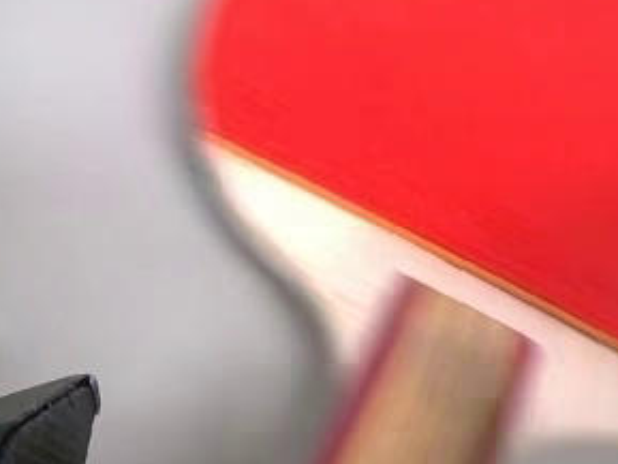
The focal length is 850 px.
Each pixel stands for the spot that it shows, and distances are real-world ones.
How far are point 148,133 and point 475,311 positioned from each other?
90 mm

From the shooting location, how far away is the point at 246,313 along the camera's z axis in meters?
0.191

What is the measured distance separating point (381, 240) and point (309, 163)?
26 mm

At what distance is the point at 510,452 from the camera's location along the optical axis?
18.1 centimetres

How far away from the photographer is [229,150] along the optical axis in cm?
20.4

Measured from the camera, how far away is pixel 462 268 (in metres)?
0.203

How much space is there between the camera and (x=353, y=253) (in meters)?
0.201

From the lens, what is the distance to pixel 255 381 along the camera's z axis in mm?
180

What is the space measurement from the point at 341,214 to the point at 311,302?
0.022 m

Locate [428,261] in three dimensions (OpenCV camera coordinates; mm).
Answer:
(28, 7, 201)

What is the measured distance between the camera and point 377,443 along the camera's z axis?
157 mm

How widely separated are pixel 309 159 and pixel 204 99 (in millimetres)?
29

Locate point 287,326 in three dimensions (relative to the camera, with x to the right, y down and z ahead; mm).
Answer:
(-5, 21, 192)

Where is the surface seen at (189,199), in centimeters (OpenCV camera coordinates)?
(-2.9, -0.7, 20.4)

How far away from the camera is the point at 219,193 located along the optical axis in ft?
0.682

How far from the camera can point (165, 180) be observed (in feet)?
0.675

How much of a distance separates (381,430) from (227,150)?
3.13 inches
